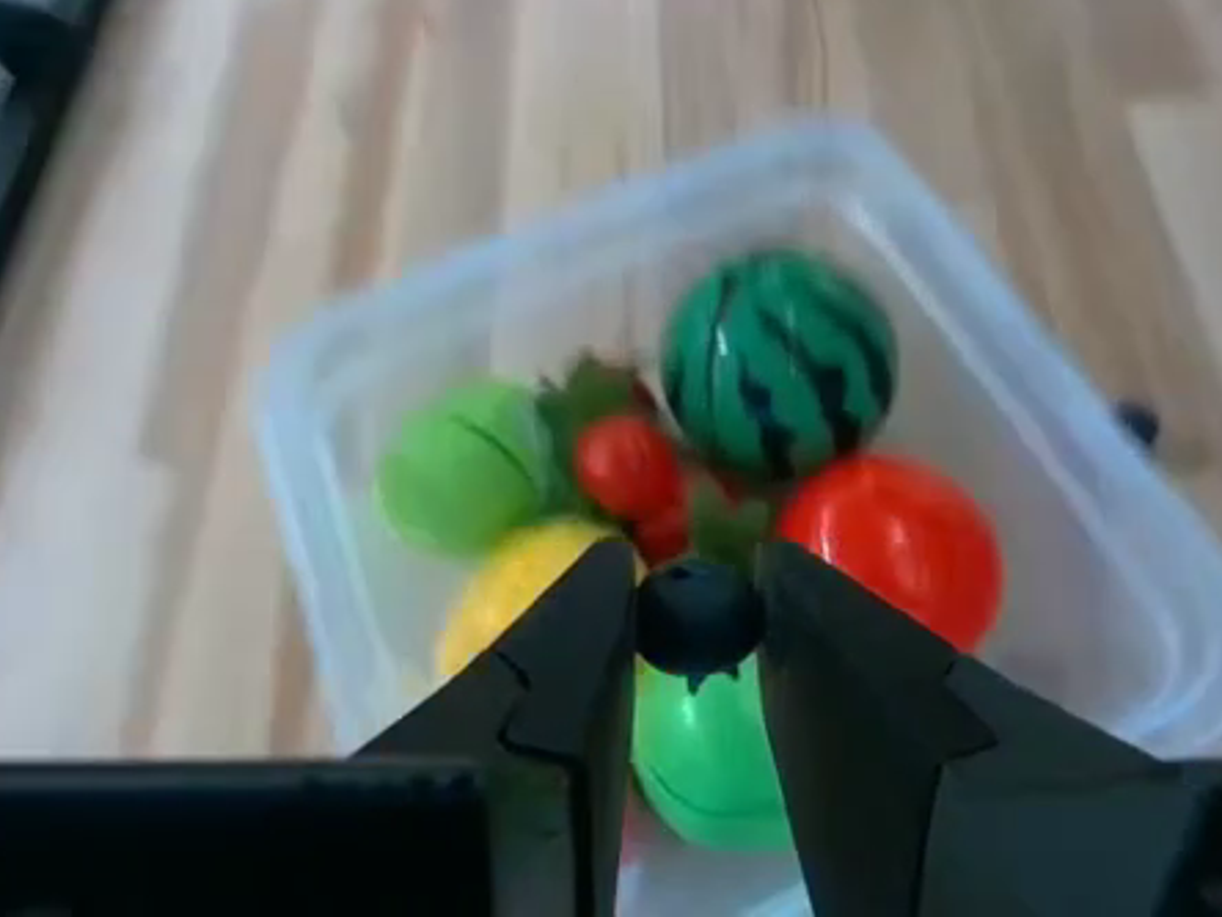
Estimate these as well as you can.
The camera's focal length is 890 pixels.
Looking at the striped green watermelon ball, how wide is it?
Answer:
5.8 cm or so.
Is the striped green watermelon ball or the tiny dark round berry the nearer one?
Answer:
The tiny dark round berry is closest.
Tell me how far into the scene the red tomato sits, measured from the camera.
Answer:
20.1 cm.
